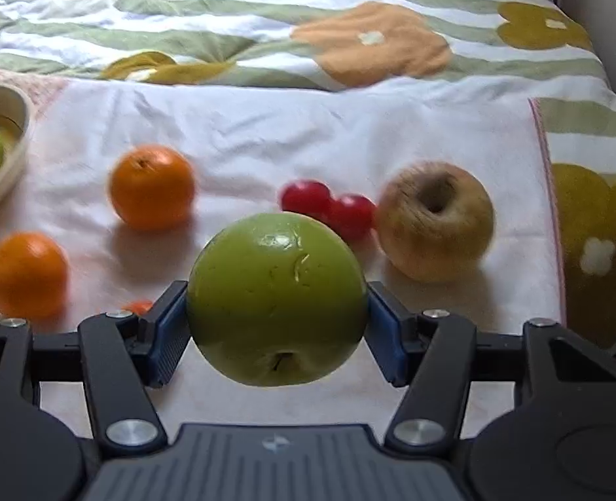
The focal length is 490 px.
- the surface at (464,241) depth estimate: 26.0cm
- 3D dist the surface at (351,295) to the surface at (492,393): 17.1cm
- the surface at (28,227) camera depth: 31.7cm
- the surface at (459,97) distance to camera: 70.4cm
